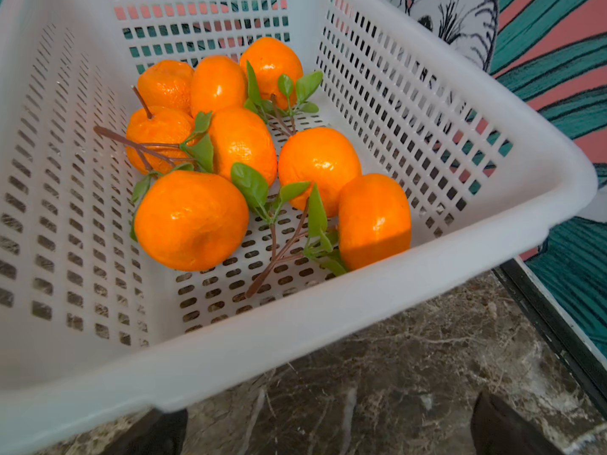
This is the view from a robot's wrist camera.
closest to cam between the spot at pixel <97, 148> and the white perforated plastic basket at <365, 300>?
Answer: The white perforated plastic basket at <365, 300>.
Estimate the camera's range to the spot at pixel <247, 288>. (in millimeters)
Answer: About 194 mm.
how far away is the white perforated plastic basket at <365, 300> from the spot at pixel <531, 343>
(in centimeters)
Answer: About 17.3 cm.
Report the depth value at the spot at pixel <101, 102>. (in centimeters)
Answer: About 23.0 cm.
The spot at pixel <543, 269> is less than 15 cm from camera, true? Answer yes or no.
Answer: No.
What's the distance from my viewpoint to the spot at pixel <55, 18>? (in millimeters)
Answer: About 224 mm.
